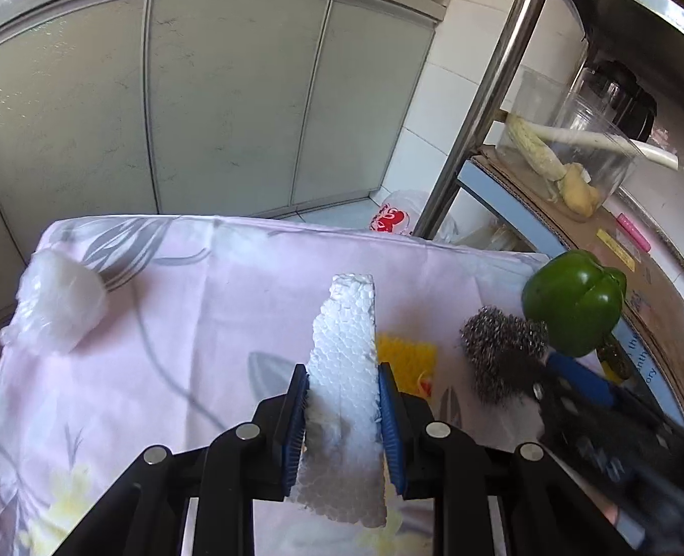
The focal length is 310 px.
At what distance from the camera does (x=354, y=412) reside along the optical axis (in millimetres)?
101

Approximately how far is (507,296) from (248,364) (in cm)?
21.7

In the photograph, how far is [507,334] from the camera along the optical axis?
174 millimetres

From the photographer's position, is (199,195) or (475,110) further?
(199,195)

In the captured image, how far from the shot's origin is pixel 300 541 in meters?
0.109

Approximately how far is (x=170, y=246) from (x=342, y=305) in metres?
0.143

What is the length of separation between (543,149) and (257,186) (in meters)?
0.692

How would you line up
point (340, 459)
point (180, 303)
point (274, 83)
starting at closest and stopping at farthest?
point (340, 459) → point (180, 303) → point (274, 83)

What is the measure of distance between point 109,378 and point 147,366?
2.6 centimetres

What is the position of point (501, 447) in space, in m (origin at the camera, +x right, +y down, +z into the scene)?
(0.104, 0.109, 0.162)

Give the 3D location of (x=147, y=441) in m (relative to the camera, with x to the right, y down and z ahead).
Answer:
(-0.101, 0.082, 0.121)

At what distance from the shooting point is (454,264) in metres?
0.244

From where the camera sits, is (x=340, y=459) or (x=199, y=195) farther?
(x=199, y=195)

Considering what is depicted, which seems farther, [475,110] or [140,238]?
[475,110]

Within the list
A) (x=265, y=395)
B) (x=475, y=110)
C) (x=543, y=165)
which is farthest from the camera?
(x=543, y=165)

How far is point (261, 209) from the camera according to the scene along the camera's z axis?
2.888 feet

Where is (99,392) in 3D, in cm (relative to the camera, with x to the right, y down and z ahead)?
(-13.8, 6.2, 12.8)

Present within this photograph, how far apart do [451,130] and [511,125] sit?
1.590 feet

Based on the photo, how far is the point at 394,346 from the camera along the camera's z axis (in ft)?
0.590

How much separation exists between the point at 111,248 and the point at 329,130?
0.747 m

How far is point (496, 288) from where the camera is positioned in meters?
0.246

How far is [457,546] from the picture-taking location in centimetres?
3.8

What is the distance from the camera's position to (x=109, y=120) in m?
0.430
